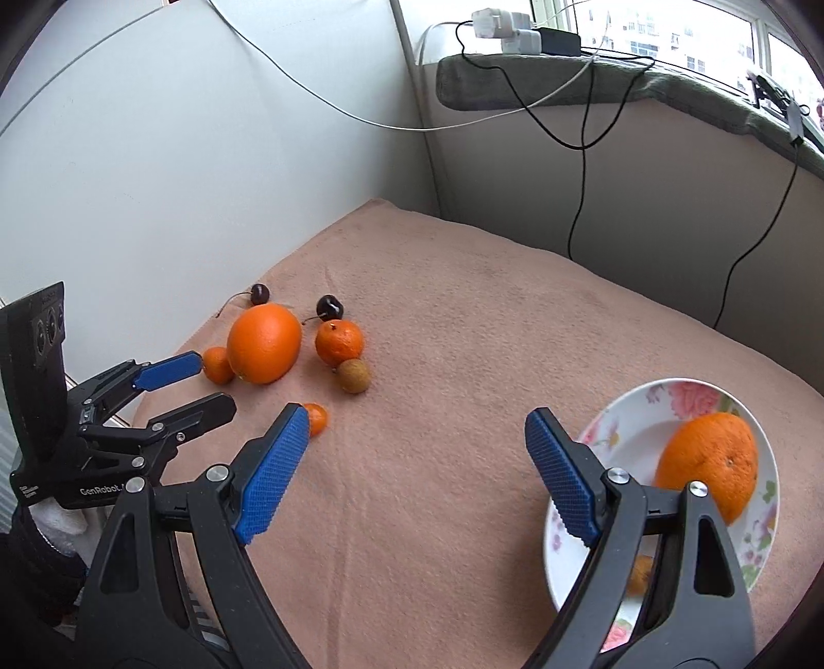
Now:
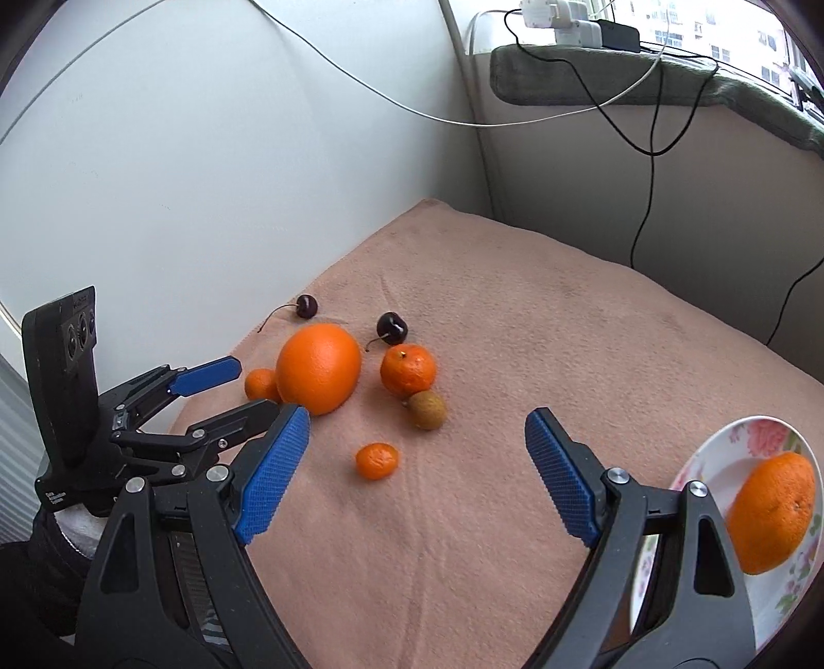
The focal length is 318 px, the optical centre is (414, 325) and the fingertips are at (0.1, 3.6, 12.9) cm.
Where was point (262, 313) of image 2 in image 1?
[220, 300]
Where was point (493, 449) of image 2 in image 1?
[411, 409]
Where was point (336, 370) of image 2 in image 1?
[279, 344]
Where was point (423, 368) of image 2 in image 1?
[351, 338]
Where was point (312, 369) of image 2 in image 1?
[259, 343]
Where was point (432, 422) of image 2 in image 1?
[356, 384]
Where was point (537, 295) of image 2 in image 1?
[461, 277]
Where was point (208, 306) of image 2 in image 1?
[173, 294]
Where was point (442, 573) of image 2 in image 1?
[363, 523]
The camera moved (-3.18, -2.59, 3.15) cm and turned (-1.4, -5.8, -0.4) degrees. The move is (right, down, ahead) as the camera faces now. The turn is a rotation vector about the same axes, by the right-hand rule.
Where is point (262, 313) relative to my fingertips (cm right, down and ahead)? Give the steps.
Match in image 1: (220, 300)
Lens distortion: too large to triangulate
Estimated depth ≈ 32.7 cm
Right of the camera ≈ -17.0 cm
Down from the camera ≈ -1.4 cm
Offset = (right, down, depth) - fingertips = (-17.0, -1.4, 32.7) - (0.1, 3.6, 12.9) = (-17.1, -5.0, 19.8) cm
Is that point where the fingertips would close? no
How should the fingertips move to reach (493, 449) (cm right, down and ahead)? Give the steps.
Match in image 1: (411, 409)
Lens distortion: too large to triangulate
Estimated depth ≈ 19.1 cm
Right of the camera ≈ 5.1 cm
Down from the camera ≈ 8.0 cm
Offset = (right, down, depth) - fingertips = (5.1, 8.0, 19.1) - (0.1, 3.6, 12.9) = (5.0, 4.4, 6.2) cm
Is that point where the fingertips would close? no
